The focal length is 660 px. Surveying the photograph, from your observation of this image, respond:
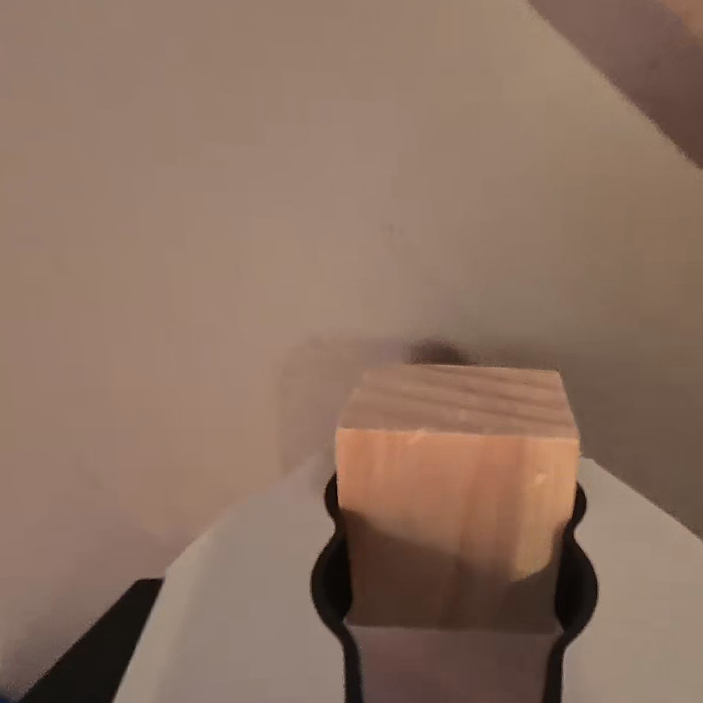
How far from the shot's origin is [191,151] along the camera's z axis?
0.166 m

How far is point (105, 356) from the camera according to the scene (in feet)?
0.588

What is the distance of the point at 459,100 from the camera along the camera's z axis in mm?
153

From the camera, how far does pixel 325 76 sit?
158 millimetres

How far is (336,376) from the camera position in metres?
0.168

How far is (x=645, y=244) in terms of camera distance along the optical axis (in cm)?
14.9

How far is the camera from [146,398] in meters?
0.179

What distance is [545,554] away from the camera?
0.103 metres

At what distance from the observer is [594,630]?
2.94 inches
